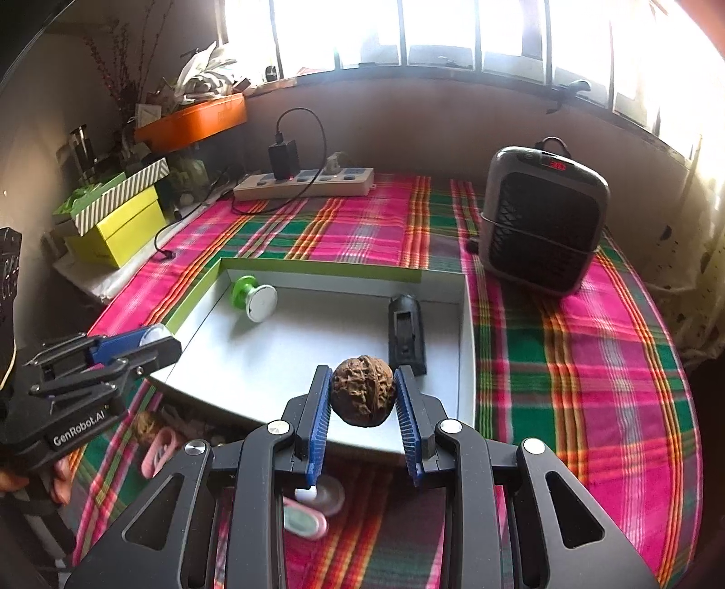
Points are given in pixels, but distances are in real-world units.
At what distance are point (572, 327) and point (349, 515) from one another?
0.242 meters

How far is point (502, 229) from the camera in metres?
0.221

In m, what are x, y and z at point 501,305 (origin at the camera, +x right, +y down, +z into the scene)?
(0.132, 0.002, 0.237)

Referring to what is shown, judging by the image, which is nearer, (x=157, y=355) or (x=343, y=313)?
(x=157, y=355)

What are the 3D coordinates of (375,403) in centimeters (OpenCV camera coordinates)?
(0.6, 3.8, 10.3)

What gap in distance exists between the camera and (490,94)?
1.172 ft

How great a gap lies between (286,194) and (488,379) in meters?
0.416

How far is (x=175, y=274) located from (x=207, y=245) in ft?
0.226

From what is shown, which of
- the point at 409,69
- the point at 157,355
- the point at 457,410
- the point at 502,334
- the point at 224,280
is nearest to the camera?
the point at 157,355

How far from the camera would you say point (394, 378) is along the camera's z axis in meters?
0.115

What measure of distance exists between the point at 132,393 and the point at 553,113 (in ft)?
2.399

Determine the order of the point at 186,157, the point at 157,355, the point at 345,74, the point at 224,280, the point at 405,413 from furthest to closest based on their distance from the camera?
the point at 186,157 → the point at 345,74 → the point at 224,280 → the point at 157,355 → the point at 405,413

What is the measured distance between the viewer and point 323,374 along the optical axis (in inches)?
4.33

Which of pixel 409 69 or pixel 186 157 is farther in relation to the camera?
pixel 186 157

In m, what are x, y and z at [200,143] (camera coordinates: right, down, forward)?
(-0.331, -0.333, 0.439)

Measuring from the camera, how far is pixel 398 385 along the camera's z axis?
0.108 meters

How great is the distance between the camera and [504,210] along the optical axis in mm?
211

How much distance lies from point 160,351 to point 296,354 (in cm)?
10.6

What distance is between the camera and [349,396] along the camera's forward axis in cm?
10.4

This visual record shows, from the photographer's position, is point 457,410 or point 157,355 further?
point 457,410

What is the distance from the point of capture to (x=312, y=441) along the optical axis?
7.4cm

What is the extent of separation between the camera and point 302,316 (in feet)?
0.797

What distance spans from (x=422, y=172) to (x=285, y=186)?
0.264 meters
